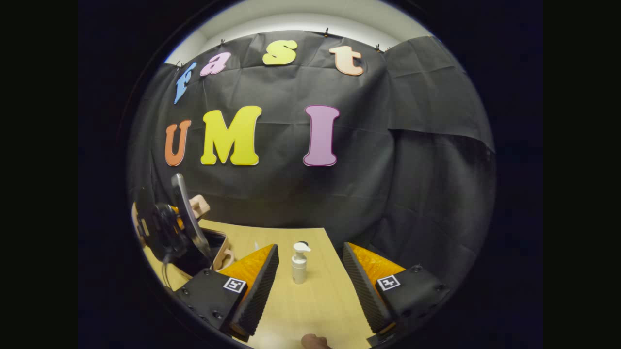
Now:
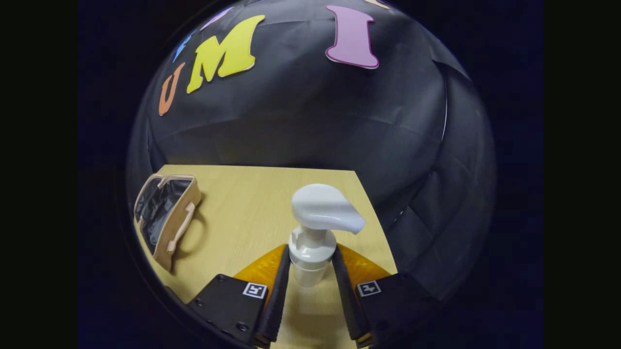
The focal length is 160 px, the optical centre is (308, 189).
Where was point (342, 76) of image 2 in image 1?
[314, 172]
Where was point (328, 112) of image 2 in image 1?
[304, 199]
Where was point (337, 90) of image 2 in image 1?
[310, 183]
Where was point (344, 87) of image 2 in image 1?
[315, 181]
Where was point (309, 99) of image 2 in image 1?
[291, 190]
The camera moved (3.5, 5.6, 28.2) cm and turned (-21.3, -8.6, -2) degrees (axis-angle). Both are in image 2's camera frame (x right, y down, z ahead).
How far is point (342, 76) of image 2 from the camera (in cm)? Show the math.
Same point in image 1: (314, 172)
Lens distortion: too large to triangulate
Estimated depth ≈ 38.7 cm
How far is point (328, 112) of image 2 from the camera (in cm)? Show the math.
Same point in image 1: (304, 199)
Lens distortion: too large to triangulate
Estimated depth ≈ 47.9 cm
